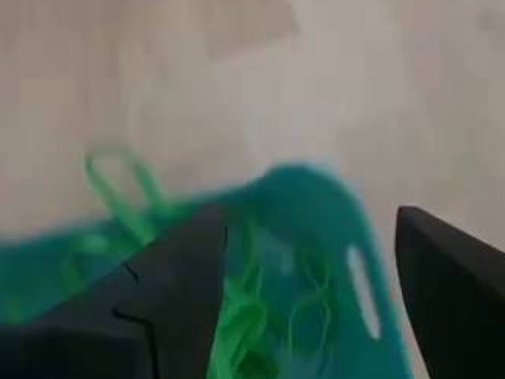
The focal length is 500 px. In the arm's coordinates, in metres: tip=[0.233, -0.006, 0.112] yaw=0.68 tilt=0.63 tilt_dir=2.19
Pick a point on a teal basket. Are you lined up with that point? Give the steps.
Teal basket: at (305, 208)
Going straight down, the gripper lands at: (281, 247)
Gap right in the image ≈ 0.010 m
Gap up in the image ≈ 0.015 m
Image right, in the arm's axes = (cos(yaw), sin(yaw)) = (cos(0.68), sin(0.68)) = (0.778, 0.629)
Image up, in the arm's axes = (-sin(yaw), cos(yaw)) = (-0.629, 0.778)
Move = gap right × image right + gap up × image up = 0.010 × (0.778, 0.629) + 0.015 × (-0.629, 0.778) = (-0.002, 0.018) m
New position = tip + move = (0.233, -0.006) + (-0.002, 0.018) = (0.231, 0.012) m
Distance to move = √((-0.002)² + 0.018²) = 0.018 m
Lined up (within 0.02 m)? 0.018 < 0.02, so yes
